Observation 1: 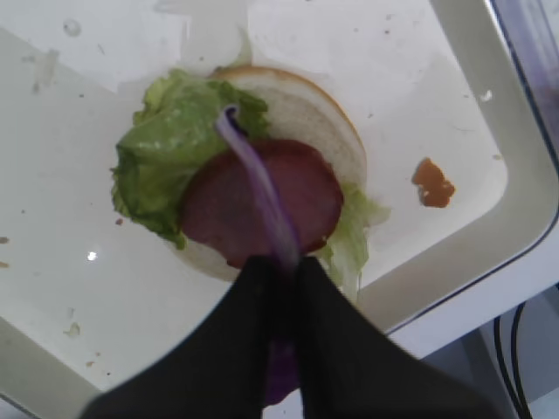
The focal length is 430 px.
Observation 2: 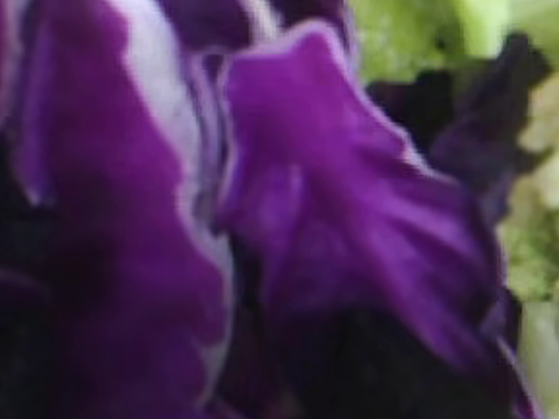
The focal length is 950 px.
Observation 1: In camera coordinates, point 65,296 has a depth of 200 millimetres.
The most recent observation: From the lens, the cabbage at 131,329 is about 113 millimetres away.
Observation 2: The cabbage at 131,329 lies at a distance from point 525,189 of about 48 millimetres.
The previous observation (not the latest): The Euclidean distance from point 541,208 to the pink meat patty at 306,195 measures 115 millimetres.
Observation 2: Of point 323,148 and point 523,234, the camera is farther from point 523,234.
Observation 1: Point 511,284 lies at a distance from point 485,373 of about 171 millimetres.
